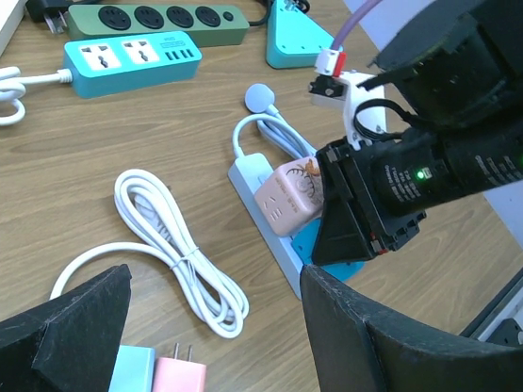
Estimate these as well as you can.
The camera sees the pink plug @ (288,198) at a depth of 348 millimetres.
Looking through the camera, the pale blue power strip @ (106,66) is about 389 millimetres away.
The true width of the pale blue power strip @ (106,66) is 58 millimetres.
